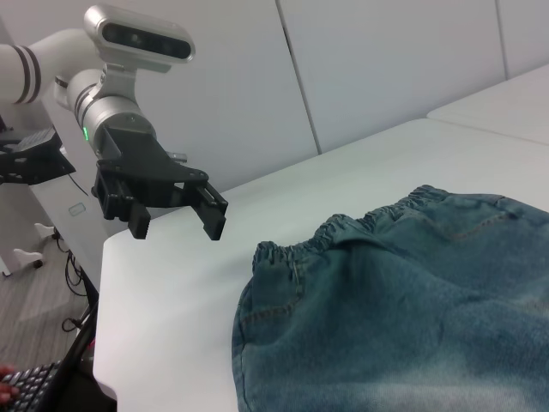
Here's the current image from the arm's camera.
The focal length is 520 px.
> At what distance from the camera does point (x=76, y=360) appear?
Approximately 77.3 cm
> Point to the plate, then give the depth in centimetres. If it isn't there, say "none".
none
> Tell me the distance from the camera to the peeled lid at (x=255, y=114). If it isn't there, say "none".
none
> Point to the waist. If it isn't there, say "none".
(x=343, y=231)
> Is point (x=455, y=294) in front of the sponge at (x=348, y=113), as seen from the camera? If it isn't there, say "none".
none
